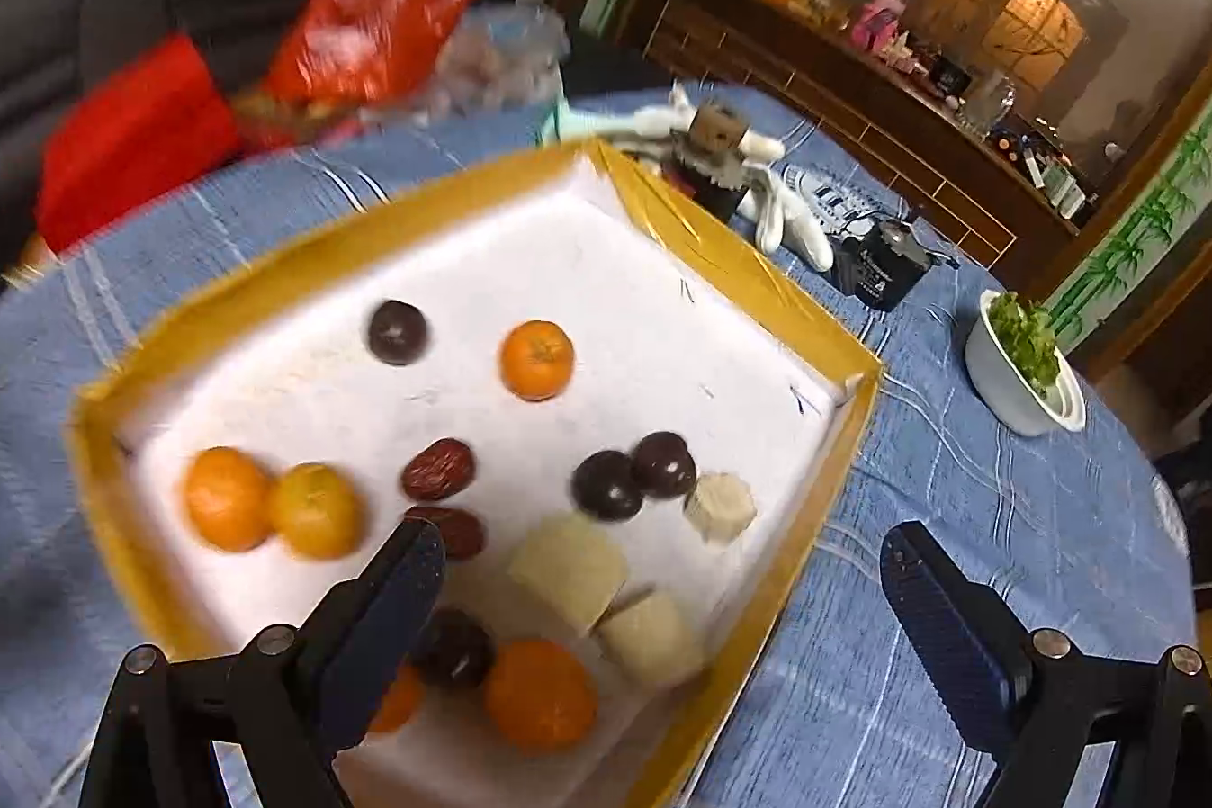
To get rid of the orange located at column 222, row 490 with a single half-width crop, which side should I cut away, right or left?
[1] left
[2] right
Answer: 1
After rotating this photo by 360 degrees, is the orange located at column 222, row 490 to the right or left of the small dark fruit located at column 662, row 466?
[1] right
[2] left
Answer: 2
